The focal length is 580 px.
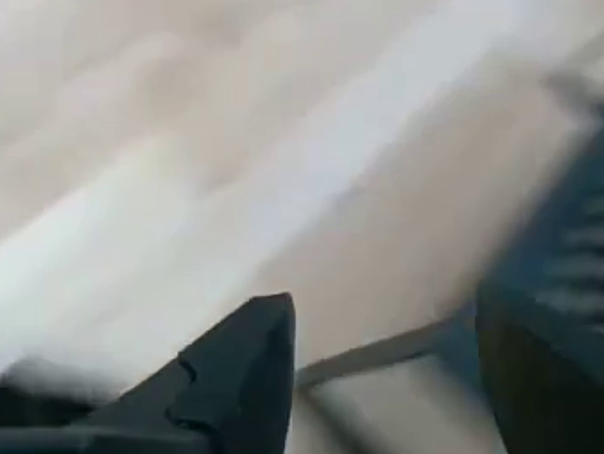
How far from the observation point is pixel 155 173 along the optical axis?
30.4cm

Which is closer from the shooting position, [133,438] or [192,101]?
[133,438]

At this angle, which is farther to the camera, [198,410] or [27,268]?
[27,268]

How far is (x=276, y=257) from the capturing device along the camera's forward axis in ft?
1.02

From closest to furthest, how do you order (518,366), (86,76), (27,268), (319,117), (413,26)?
(518,366) < (27,268) < (86,76) < (319,117) < (413,26)

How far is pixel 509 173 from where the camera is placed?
0.38 meters

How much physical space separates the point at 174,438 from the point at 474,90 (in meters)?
0.38

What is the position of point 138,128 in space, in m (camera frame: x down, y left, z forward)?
(-0.053, 0.086, 0.309)

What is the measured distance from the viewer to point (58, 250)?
0.28 metres

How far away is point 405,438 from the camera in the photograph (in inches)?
12.17

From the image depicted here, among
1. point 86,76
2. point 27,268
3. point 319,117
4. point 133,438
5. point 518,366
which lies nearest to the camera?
point 133,438

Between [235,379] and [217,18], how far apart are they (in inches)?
12.34

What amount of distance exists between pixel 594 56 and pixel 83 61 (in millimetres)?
383

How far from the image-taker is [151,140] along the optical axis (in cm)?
30.9

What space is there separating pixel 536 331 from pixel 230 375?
0.04 metres

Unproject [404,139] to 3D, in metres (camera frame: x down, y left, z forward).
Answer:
(-0.056, -0.065, 0.363)

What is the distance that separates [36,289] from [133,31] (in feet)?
0.50

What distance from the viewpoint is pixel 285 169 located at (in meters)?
0.33

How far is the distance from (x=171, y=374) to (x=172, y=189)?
0.790ft

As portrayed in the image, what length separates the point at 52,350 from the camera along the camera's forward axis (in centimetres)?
26.4

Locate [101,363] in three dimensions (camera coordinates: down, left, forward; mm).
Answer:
(61, 90, 268)

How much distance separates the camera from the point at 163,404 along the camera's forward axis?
0.212 feet

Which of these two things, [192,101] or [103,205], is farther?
[192,101]
